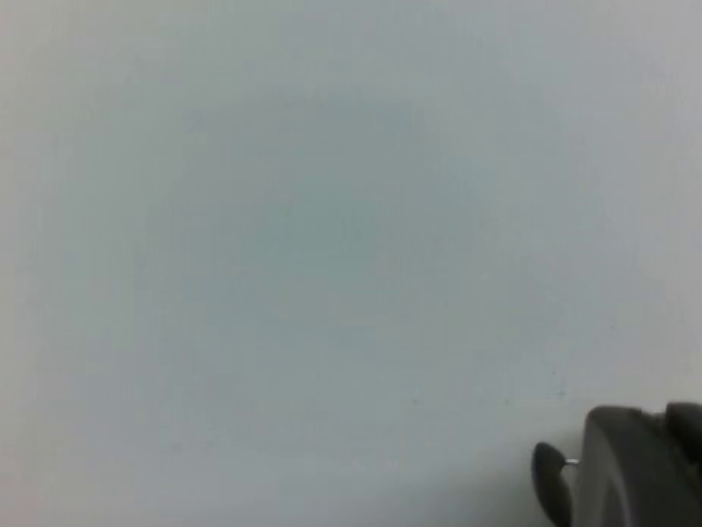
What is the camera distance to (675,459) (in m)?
0.096

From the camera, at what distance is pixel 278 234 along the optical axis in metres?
0.601

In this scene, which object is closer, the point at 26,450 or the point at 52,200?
the point at 52,200

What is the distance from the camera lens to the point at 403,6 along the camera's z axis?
546 millimetres

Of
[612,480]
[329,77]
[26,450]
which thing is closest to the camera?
[612,480]

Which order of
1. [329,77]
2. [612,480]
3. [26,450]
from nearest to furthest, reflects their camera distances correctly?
[612,480] < [329,77] < [26,450]

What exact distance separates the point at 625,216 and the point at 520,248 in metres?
0.074

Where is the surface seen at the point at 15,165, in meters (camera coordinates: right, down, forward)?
(-0.208, -0.061, 0.555)

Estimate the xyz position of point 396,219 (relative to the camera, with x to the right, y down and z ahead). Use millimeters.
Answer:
(30, -29, 608)

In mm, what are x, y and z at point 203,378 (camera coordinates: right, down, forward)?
(-105, 82, 643)

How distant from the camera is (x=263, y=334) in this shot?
24.94 inches

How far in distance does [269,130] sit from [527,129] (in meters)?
0.166

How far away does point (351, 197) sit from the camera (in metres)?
0.596

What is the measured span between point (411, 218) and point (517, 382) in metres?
0.161

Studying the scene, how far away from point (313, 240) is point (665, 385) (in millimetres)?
296

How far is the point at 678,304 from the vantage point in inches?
26.50

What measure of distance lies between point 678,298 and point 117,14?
433 millimetres

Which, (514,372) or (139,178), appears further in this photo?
(514,372)

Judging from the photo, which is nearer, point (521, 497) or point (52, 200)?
point (52, 200)

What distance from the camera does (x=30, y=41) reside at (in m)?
0.524

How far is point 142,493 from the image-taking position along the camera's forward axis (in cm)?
67.9

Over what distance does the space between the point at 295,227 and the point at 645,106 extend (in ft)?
0.780

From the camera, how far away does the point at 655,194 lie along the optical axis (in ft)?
2.065
